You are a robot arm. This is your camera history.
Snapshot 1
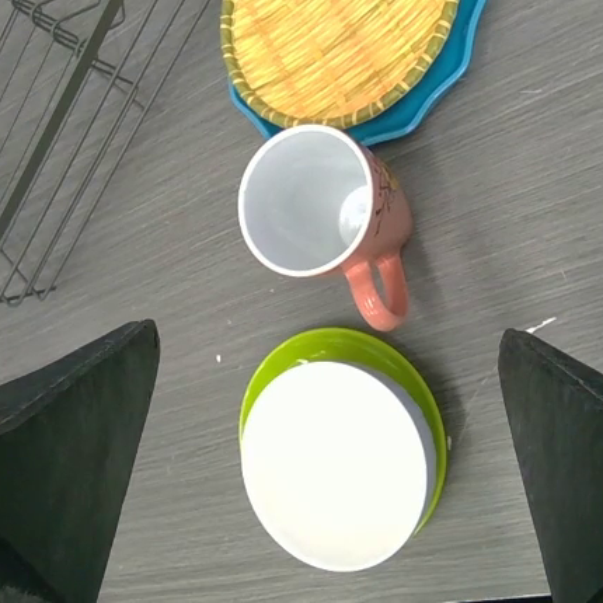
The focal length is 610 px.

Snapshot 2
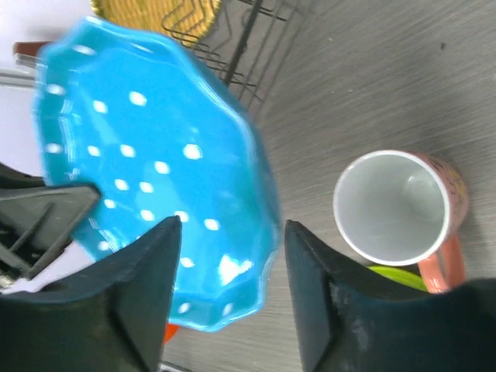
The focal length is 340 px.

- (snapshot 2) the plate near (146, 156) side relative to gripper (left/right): left
